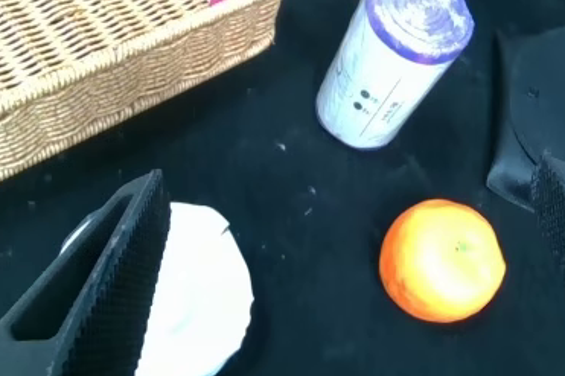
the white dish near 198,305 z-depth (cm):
25.5
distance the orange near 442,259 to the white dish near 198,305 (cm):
13.8
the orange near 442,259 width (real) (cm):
7.3
